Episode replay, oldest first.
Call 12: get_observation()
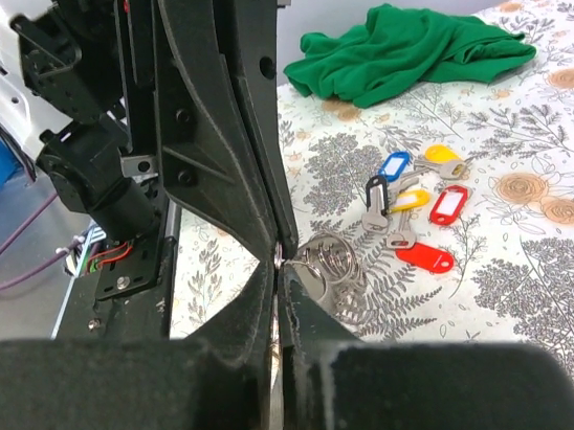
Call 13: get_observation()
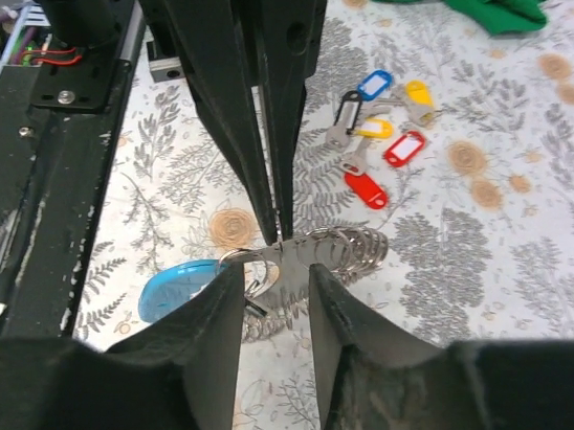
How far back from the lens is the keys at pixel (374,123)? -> 410 mm
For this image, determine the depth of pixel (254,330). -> 316 mm
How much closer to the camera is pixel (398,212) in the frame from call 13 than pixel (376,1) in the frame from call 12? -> 269 mm
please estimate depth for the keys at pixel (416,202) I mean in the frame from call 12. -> 382 mm
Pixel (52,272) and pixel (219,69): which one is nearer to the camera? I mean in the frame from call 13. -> pixel (219,69)
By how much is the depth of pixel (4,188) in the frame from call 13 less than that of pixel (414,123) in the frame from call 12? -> 128 mm
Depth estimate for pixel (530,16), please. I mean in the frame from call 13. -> 472 mm
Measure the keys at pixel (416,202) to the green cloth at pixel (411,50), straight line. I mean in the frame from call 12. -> 230 mm
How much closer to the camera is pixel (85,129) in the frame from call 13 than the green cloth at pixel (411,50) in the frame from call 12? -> 127 mm
